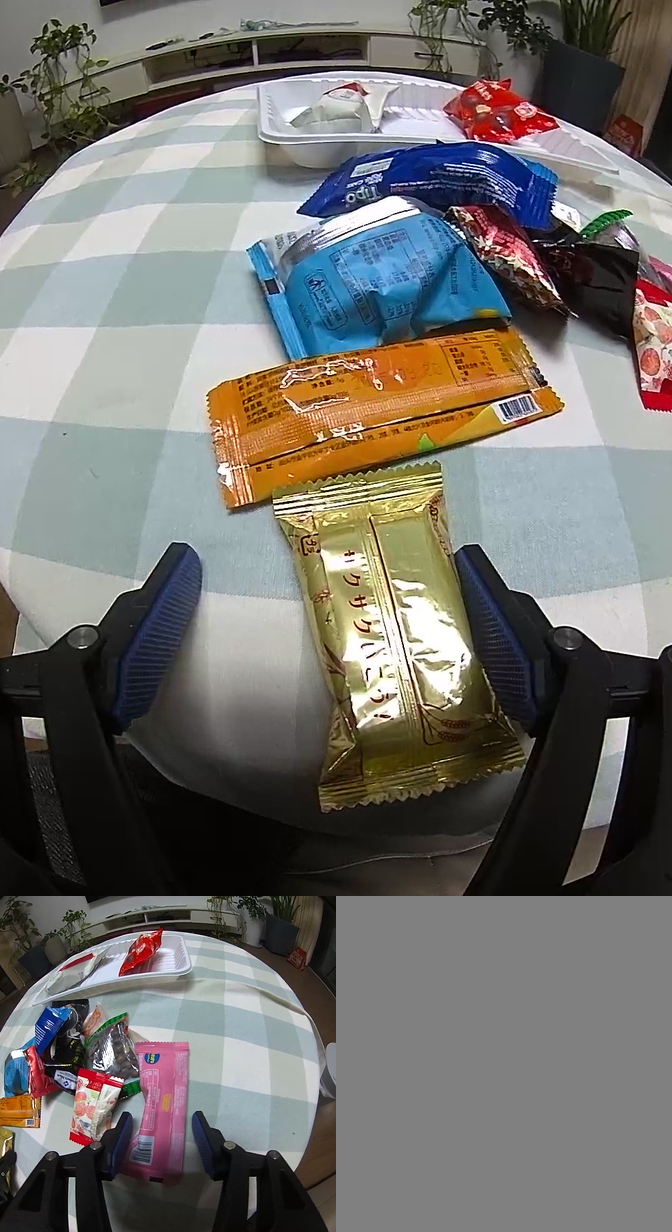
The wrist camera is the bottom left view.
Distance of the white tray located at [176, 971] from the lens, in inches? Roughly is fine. It's 7in away.
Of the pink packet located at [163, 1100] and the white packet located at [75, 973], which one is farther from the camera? I think the white packet.
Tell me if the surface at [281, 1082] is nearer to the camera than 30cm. yes
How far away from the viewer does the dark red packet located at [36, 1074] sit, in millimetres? Its depth is about 126mm.
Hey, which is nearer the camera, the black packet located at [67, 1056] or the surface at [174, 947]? The black packet located at [67, 1056] is nearer.
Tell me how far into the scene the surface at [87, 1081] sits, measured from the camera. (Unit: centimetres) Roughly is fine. Maybe 12cm.
